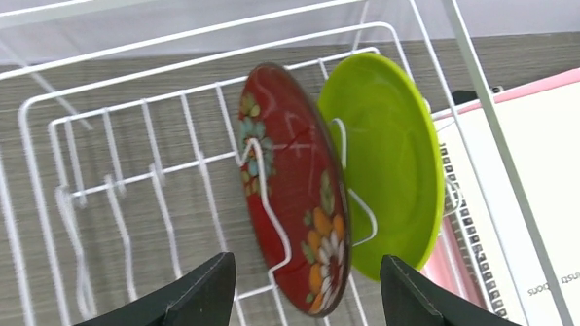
Operator: how far forward along the gripper's pointing direction is the lime green plate relative to the finger tips
Answer in centimetres. Just the number.
Robot: 8.8
